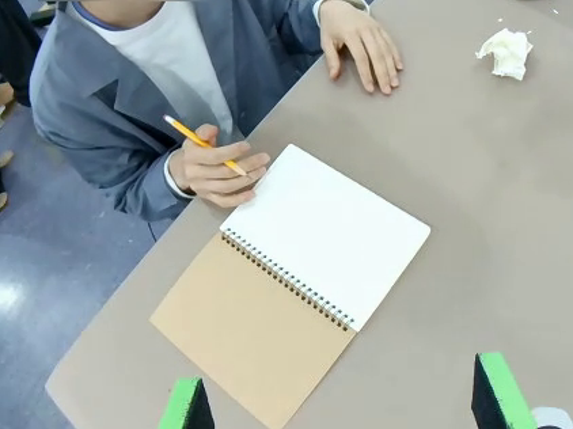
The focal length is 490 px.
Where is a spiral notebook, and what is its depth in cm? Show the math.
Position in the image: (266, 307)
Endpoints: (211, 378), (363, 187)
Size in pixels = sqrt((363 - 211)^2 + (378 - 187)^2) = 244 px
Physical size: about 28.3 cm
Distance = focal length * physical size / size in pixels = 490 * 28.3 / 244 = 56.8 cm
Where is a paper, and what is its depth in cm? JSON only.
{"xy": [511, 46], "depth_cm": 58.7}
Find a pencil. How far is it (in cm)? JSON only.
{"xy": [185, 131], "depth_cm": 56.0}
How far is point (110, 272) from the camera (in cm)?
162.2
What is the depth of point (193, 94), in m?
0.637
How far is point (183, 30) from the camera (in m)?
0.570
